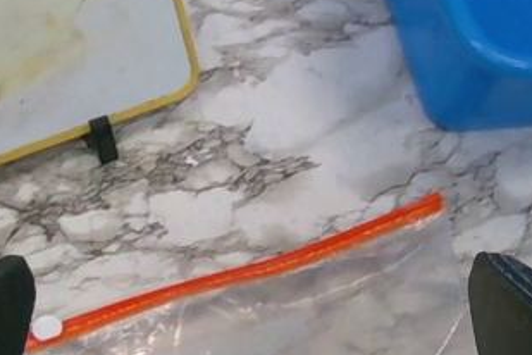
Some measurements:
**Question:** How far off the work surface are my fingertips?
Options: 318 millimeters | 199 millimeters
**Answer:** 318 millimeters

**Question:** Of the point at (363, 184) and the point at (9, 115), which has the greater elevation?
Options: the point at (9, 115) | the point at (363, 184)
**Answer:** the point at (9, 115)

